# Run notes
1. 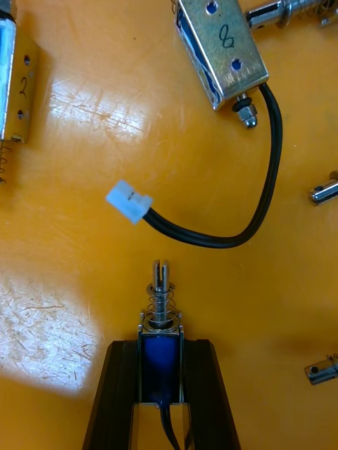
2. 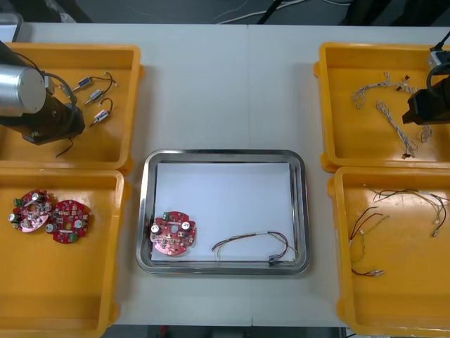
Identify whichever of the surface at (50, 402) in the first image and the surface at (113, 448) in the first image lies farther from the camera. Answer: When the surface at (50, 402) in the first image and the surface at (113, 448) in the first image are compared by camera distance, the farther is the surface at (50, 402) in the first image.
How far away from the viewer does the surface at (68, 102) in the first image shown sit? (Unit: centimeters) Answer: The image puts the surface at (68, 102) in the first image shown at a depth of 8.8cm.
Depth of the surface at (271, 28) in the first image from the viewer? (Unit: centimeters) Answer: The surface at (271, 28) in the first image is at a depth of 8.2cm.
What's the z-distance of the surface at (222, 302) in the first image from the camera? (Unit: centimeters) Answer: The estimated depth of the surface at (222, 302) in the first image from the camera is 10.1cm.
